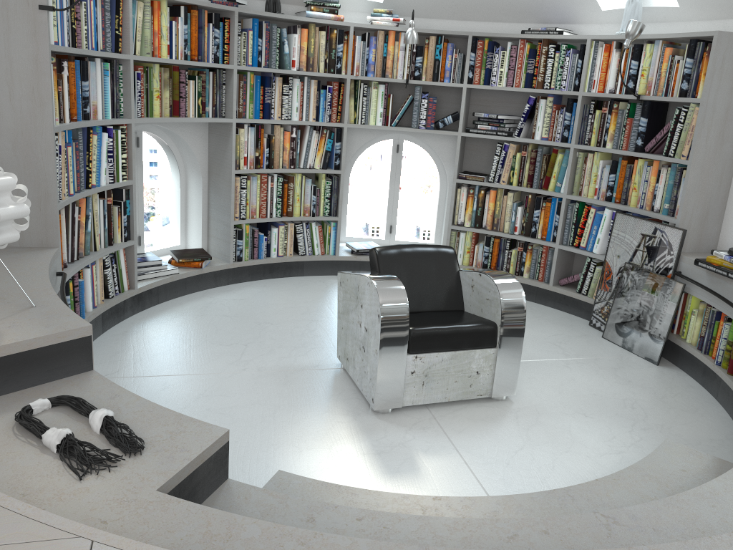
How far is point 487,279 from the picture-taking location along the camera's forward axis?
3.39 metres

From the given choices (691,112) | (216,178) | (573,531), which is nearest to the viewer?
(573,531)

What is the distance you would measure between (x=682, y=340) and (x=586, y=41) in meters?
2.29

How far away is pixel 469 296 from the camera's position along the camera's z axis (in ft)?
11.7

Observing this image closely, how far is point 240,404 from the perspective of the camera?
3169 mm

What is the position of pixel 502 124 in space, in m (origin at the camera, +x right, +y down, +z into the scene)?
(1.08, -1.04, 5.04)

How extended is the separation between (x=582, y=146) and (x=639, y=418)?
2.14 metres

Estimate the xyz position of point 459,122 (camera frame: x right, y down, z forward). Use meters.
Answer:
(0.75, -1.07, 5.12)

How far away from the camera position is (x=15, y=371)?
2.08m

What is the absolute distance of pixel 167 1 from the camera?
4210mm

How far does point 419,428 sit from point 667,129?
2654mm

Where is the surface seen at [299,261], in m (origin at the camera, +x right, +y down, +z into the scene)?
(-0.56, 0.04, 5.31)

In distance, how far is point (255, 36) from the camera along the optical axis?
15.3ft

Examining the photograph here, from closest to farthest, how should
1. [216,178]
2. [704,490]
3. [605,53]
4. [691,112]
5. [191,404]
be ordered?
1. [704,490]
2. [191,404]
3. [691,112]
4. [605,53]
5. [216,178]

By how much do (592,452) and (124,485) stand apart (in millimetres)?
2171

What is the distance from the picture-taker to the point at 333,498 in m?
2.23

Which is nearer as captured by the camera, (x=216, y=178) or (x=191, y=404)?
(x=191, y=404)

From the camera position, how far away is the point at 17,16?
286 centimetres

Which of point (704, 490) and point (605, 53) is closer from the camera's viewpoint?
point (704, 490)

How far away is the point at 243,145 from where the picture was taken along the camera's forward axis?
15.7 feet

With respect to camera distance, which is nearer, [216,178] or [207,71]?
[207,71]

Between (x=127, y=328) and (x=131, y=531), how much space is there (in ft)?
8.80

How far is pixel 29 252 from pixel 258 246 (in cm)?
221
